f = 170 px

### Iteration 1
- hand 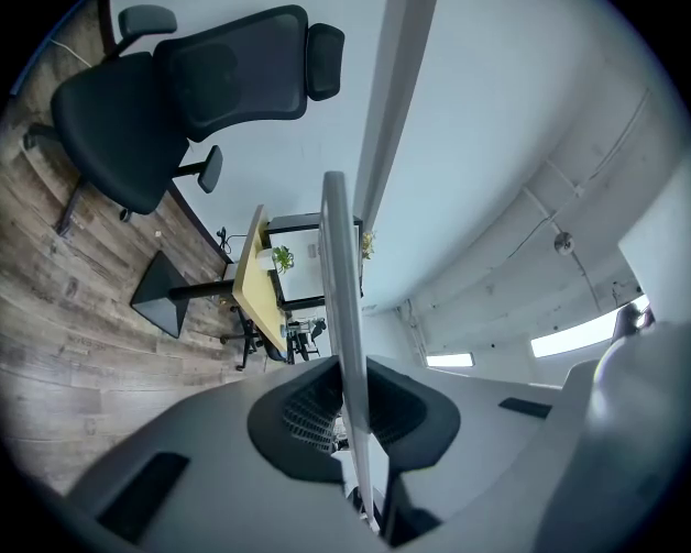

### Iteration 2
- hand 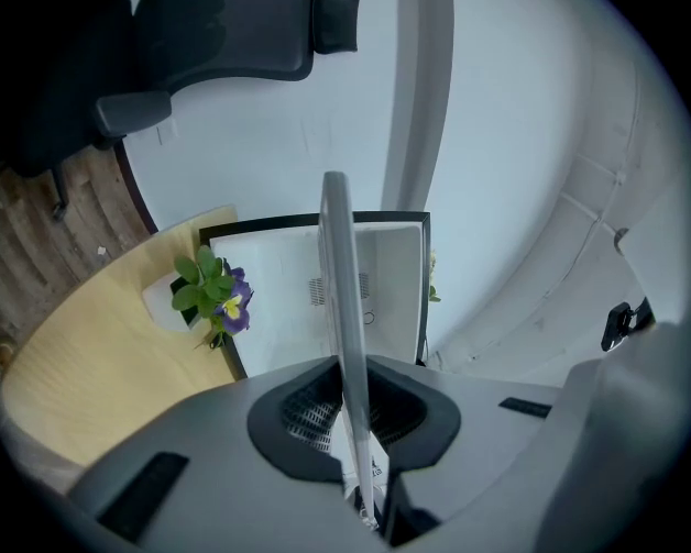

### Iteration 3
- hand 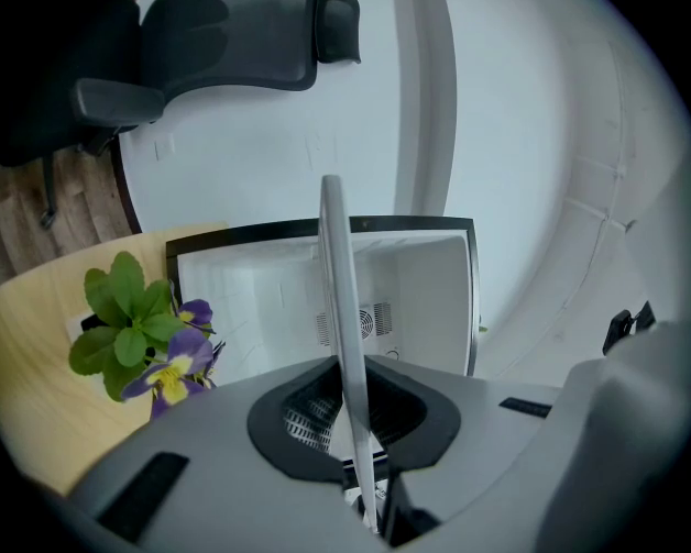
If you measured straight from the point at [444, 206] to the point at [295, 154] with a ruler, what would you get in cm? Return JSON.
{"value_cm": 59.1}
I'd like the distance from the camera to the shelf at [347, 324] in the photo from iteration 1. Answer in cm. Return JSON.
{"value_cm": 7.9}
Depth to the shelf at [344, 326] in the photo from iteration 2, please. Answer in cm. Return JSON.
{"value_cm": 8.2}
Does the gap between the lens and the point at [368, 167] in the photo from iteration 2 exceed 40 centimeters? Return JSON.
{"value": true}
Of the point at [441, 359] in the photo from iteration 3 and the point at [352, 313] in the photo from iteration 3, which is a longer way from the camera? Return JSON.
{"value": "point at [441, 359] in the photo from iteration 3"}
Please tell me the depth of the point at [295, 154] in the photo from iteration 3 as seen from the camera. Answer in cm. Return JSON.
{"value_cm": 49.3}
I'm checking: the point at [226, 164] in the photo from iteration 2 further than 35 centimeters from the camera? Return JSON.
{"value": true}
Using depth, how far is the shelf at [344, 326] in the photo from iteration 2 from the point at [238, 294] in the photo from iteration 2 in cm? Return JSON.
{"value_cm": 14.9}
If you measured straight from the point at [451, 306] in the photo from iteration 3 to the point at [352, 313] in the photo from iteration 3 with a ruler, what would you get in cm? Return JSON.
{"value_cm": 26.0}
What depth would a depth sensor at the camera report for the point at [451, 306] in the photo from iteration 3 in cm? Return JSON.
{"value_cm": 26.3}
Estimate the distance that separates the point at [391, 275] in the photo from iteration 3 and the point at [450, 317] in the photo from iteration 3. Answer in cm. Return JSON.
{"value_cm": 18.5}
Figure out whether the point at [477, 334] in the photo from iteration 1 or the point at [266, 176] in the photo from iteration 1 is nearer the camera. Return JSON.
{"value": "point at [266, 176] in the photo from iteration 1"}
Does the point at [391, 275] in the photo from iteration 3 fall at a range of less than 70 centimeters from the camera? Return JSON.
{"value": true}
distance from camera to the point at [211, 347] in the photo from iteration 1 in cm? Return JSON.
{"value_cm": 104.7}
